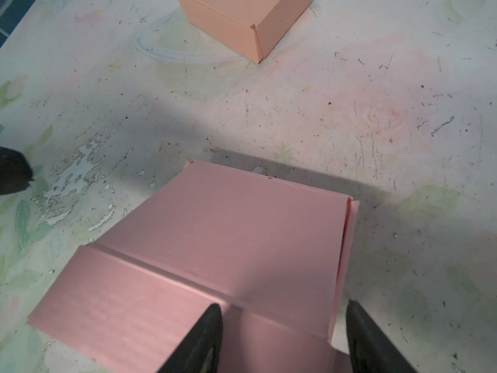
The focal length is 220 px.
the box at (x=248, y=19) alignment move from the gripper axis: Left by 3.2 centimetres, up by 13.9 centimetres.
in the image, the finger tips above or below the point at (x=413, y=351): Above.
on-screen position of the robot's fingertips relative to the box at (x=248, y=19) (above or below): Below.
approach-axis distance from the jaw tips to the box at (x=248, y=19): 23.4 centimetres.
